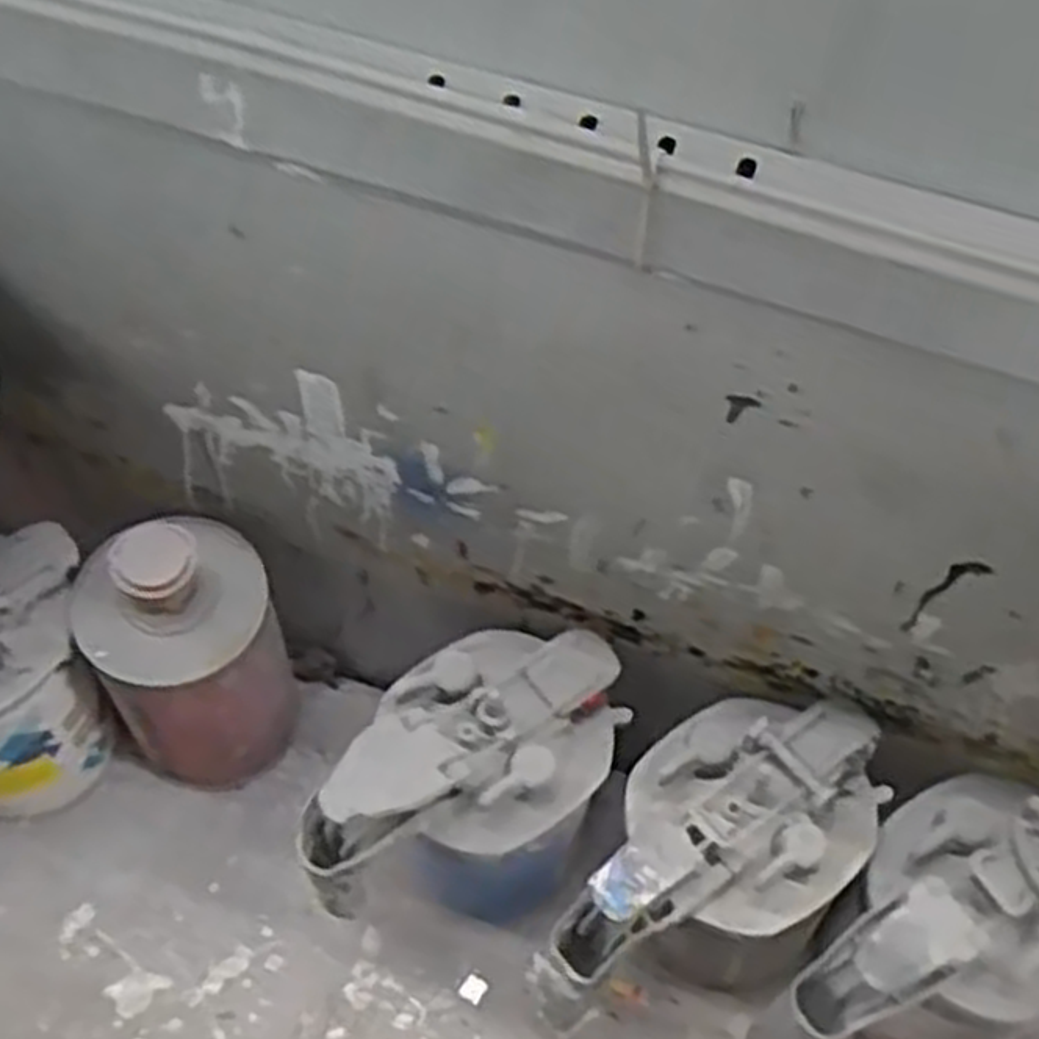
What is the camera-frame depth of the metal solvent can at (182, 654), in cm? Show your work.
Opposite edges: (182, 517), (184, 784)
Physical size across the view: about 14.6 cm
Apparent size = sqrt((184 - 182)^2 + (784 - 517)^2) = 267 px
Focal length: about 1220 px
Depth = focal length * physical size / apparent size = 1220 * 14.6 / 267 = 66.7 cm
